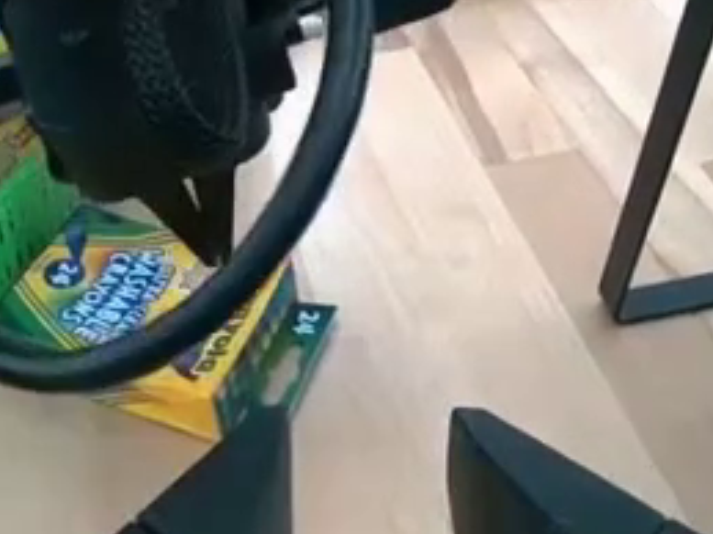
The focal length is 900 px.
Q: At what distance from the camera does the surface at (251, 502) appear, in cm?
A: 7.6
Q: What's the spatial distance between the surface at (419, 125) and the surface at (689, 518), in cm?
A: 22.3
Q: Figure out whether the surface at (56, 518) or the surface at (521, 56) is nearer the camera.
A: surface at (56, 518)
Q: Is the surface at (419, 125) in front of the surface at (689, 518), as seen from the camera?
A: No
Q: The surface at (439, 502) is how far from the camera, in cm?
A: 29.7
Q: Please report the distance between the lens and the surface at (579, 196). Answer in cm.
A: 40.2
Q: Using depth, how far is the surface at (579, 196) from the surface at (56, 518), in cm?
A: 25.5
